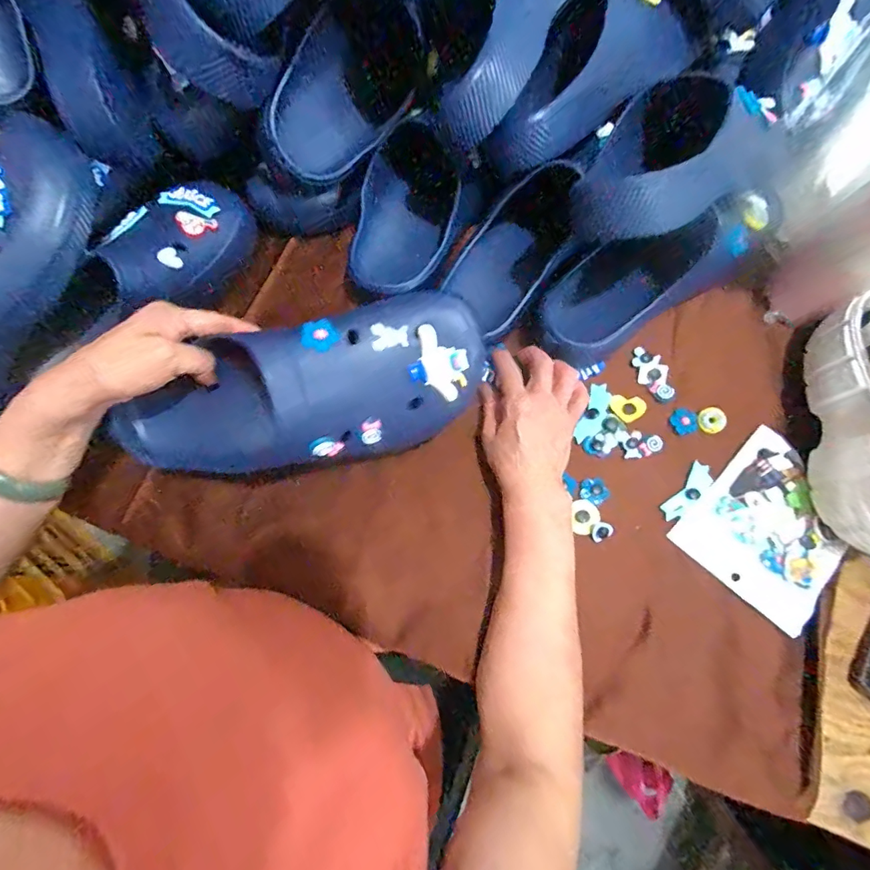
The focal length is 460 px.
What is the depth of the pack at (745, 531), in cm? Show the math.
Edge pixels: (686, 508), (814, 613)
True size ≈ 14.3 cm
Size in pixels = √((814 - 686)² + (613 - 508)²) = 166 px
Depth = focal length · true size / size in pixels = 460 · 14.3 / 166 = 39.6 cm
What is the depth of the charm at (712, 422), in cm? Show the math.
Edge pixels: (697, 420), (727, 420)
True size ≈ 2.8 cm
Size in pixels = 727 - 697 = 30 px
Depth = focal length · true size / size in pixels = 460 · 2.8 / 30 = 42.9 cm
